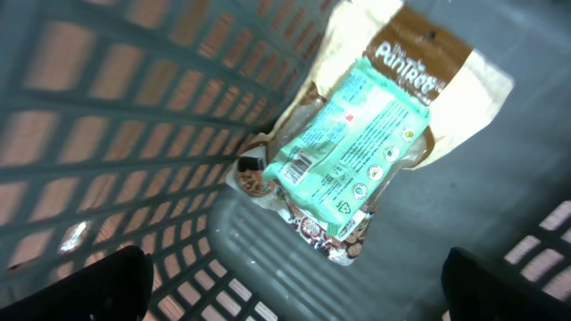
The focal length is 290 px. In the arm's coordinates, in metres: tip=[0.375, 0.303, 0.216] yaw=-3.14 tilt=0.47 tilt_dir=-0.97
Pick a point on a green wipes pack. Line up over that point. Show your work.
Green wipes pack: pixel (330, 168)
Where the gripper would land: (333, 192)
Error right in the picture ≈ -0.003 m
Error up in the picture ≈ 0.018 m
Picture right, in the arm's axes = (cos(yaw), sin(yaw)) = (cos(-3.14), sin(-3.14)) = (-1.000, -0.002)
Picture up, in the arm's axes = (-sin(yaw), cos(yaw)) = (0.002, -1.000)
Move = error right · picture right + error up · picture up = -0.003 · (-1.000, -0.002) + 0.018 · (0.002, -1.000) = (0.003, -0.018) m
Target = tip + move = (0.375, 0.303) + (0.003, -0.018) = (0.378, 0.285) m
Length of the move = √(0.003² + (-0.018)²) = 0.018 m
Lined up to begin with (within 0.02 m)? 0.018 < 0.02, so yes
